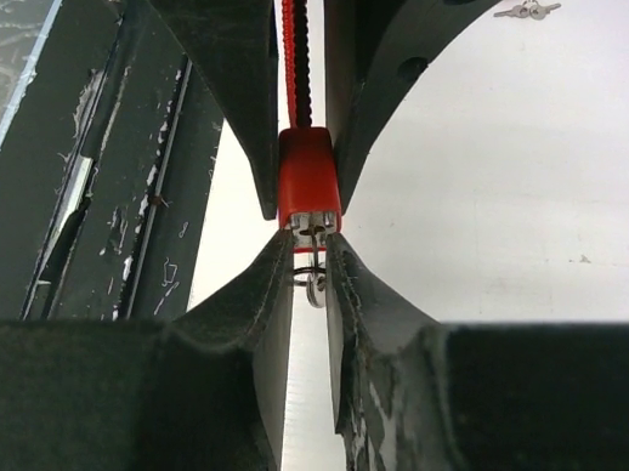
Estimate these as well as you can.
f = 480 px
Let me know the depth of the small metal key near column 310, row 274. Report lengths in cm. Roughly is fine.
Answer: Approximately 15 cm.
